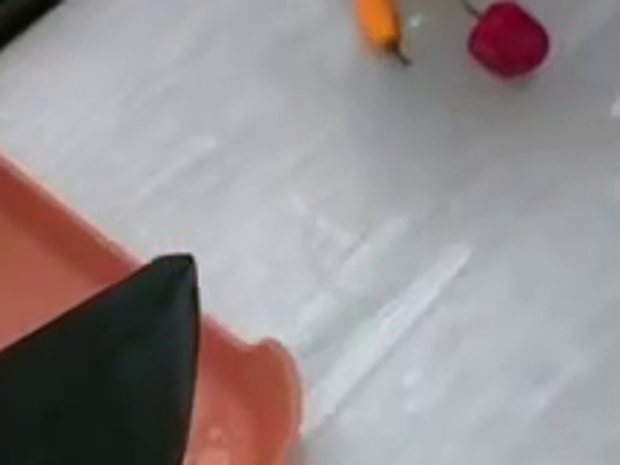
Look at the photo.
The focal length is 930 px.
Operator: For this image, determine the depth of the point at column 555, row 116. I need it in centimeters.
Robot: The camera sees the point at column 555, row 116 at a depth of 41.6 centimeters.
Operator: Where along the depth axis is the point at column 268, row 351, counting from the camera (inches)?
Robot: The point at column 268, row 351 is at a depth of 12.1 inches.
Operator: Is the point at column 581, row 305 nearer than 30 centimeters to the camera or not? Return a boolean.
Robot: False
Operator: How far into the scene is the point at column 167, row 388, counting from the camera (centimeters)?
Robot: The distance from the camera to the point at column 167, row 388 is 9.6 centimeters.
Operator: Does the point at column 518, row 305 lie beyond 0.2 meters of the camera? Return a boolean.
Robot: True
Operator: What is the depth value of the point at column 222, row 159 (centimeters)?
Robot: The point at column 222, row 159 sits 41.0 centimeters from the camera.
